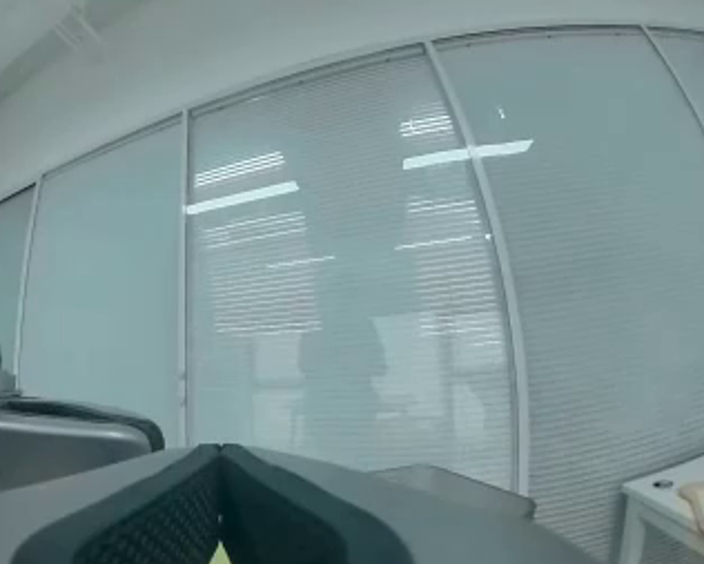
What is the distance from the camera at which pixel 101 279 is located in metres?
1.208

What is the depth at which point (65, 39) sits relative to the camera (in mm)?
1320

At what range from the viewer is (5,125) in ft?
5.117

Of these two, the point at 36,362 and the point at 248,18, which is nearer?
the point at 36,362

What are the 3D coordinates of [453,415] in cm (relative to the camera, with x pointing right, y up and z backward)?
(31.5, -38.8, -102.7)

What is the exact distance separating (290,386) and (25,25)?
8.846 feet

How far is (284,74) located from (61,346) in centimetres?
161.5

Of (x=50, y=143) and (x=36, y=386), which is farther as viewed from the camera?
(x=50, y=143)

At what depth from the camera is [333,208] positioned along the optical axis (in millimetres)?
1188

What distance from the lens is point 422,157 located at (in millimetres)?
1192

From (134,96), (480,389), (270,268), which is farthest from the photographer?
(134,96)

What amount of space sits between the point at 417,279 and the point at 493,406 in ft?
1.441

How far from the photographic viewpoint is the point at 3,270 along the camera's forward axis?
4.274 ft

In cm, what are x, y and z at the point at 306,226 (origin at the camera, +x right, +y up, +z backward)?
(-15.3, 19.5, -118.3)

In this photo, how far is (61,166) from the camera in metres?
1.369

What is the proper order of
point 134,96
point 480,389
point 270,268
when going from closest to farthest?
point 480,389 → point 270,268 → point 134,96

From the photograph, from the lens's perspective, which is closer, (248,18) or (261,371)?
(261,371)

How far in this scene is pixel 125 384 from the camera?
110.2 centimetres

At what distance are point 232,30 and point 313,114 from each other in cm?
74.6

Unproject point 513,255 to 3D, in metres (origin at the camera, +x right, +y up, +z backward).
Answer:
(0.502, 0.079, -1.089)

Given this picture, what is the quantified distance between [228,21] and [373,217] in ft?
4.384

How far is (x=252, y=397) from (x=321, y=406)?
0.235 metres

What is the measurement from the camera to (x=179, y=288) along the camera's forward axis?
1.151m
